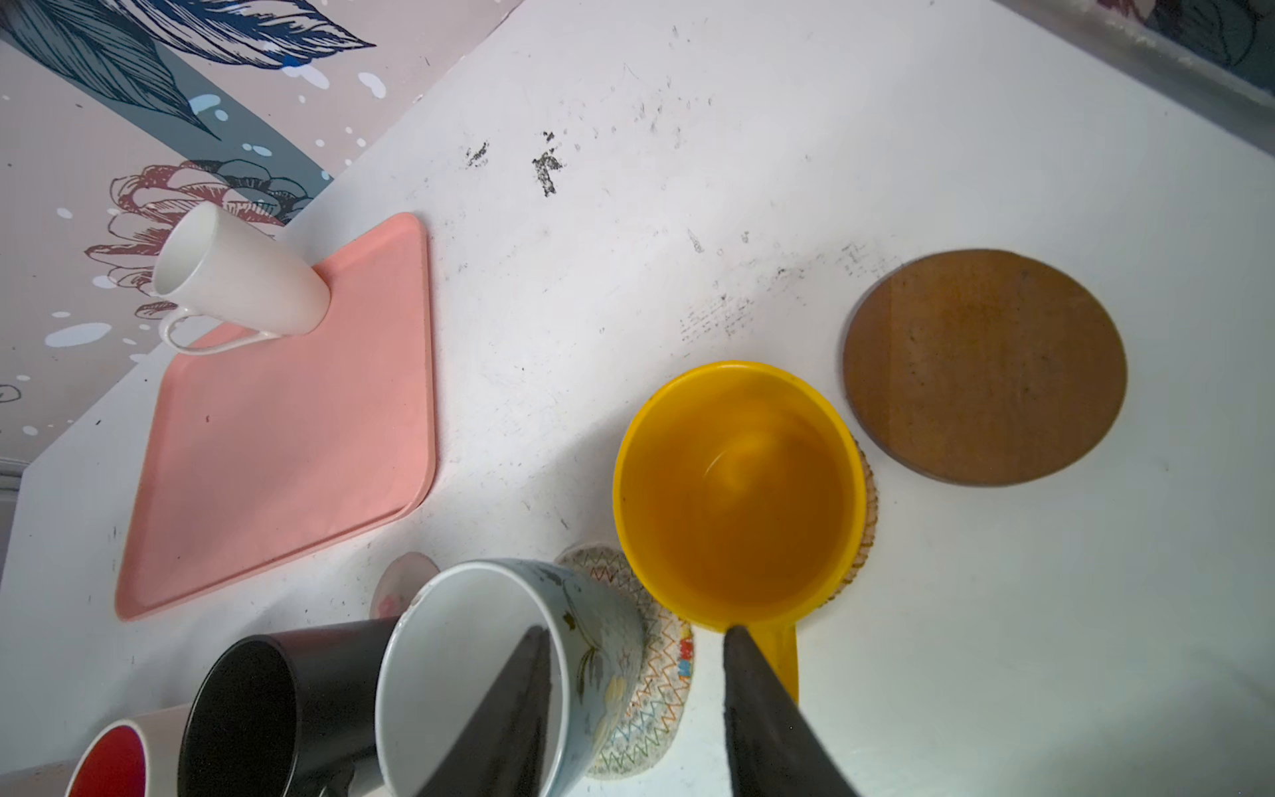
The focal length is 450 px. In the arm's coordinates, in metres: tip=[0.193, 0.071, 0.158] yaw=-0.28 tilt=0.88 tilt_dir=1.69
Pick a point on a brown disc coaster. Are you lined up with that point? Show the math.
Brown disc coaster: at (987, 366)
Spot straight below the gripper: (698, 617)
Offset right in the picture ~ 0.114 m
Offset up in the picture ~ 0.093 m
Picture right, in the arm's axes = (cos(yaw), sin(yaw)) = (cos(-0.28), sin(-0.28)) = (0.961, -0.276)
Picture up, in the arm's axes = (-sin(yaw), cos(yaw)) = (0.276, 0.961)
Move = offset right * picture right + offset up * picture up = 0.114 * (0.961, -0.276) + 0.093 * (0.276, 0.961) = (0.135, 0.058) m
New position = tip + move = (0.193, 0.071) + (0.135, 0.058) = (0.328, 0.129) m
Distance to move = sqrt(0.135**2 + 0.058**2) = 0.147 m
Lined up (within 0.02 m)? 0.147 >= 0.02, so no
